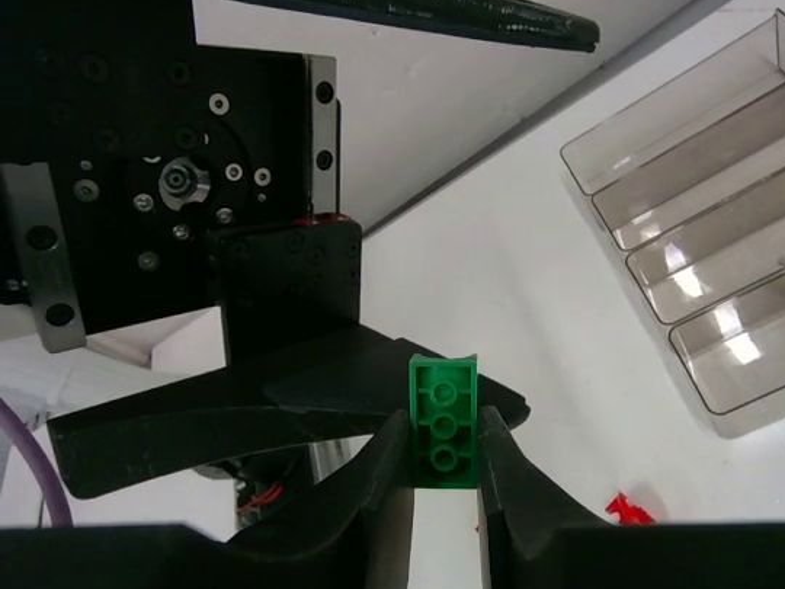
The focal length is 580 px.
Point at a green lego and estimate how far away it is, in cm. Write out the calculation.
Location: (444, 384)
Endpoints: (412, 421), (476, 421)
Size in the image = 476 - 412 = 64 px
Real size ~ 1.5 cm
Distance = focal length * real size / size in the image = 580 * 1.5 / 64 = 13.6 cm
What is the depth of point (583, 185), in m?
0.603
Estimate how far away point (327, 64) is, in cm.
17.2
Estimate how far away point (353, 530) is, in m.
0.074
